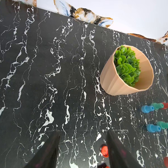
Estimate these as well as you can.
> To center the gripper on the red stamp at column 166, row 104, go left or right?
right
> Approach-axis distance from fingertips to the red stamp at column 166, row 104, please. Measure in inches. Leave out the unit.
9.0
